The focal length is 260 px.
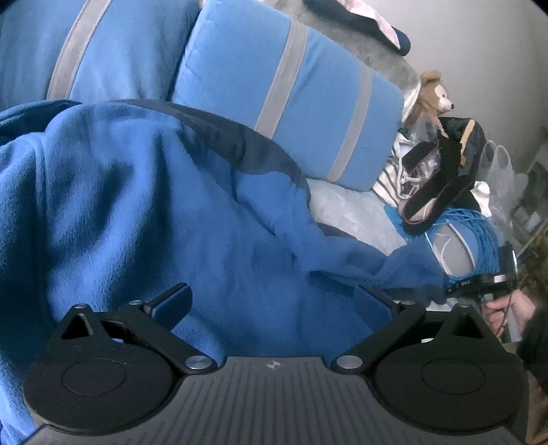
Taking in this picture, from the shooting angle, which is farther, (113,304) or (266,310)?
(266,310)

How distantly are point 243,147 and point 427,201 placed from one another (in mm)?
530

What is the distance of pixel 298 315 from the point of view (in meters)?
0.256

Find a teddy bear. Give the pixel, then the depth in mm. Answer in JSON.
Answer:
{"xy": [437, 92], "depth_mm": 729}

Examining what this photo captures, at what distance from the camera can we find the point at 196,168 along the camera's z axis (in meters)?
0.233

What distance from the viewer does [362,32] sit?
48.9 centimetres

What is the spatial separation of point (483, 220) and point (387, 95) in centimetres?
45.9

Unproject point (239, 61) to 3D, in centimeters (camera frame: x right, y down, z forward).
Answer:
(-5.8, -29.2, 36.8)

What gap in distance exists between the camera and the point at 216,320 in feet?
0.633

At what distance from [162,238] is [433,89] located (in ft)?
3.461

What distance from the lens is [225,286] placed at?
0.216 meters

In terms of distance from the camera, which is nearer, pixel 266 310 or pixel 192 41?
pixel 266 310

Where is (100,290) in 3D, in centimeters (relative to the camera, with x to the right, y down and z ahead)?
(-10.3, 3.6, 12.2)

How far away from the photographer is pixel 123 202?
163 millimetres

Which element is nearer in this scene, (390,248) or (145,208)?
(145,208)

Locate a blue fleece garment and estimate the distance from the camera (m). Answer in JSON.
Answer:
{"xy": [137, 212], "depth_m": 0.164}

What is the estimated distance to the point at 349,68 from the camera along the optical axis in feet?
1.528

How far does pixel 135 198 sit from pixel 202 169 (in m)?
0.091

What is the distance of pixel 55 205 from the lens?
11.6 cm
